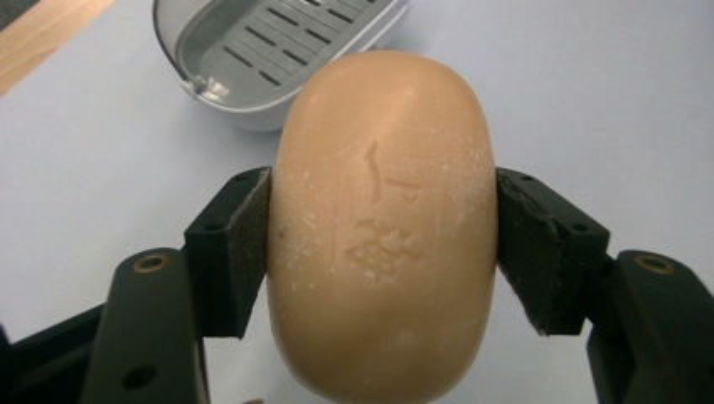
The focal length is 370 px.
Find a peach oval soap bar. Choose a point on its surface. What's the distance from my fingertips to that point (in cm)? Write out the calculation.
Where the fingertips would meet: at (373, 186), depth ≈ 10.8 cm
Peach oval soap bar: at (383, 221), depth ≈ 8.1 cm
Ahead = object depth - fingertip depth = 8.1 - 10.8 = -2.7 cm
Right of the fingertips ≈ 0.1 cm
Down from the fingertips ≈ 0.9 cm
Straight-line distance = sqrt(ahead^2 + right^2 + down^2) = sqrt((-2.7)^2 + 0.1^2 + 0.9^2) = 2.8 cm
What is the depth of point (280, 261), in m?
0.087
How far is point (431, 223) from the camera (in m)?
0.082
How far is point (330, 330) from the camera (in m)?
0.079
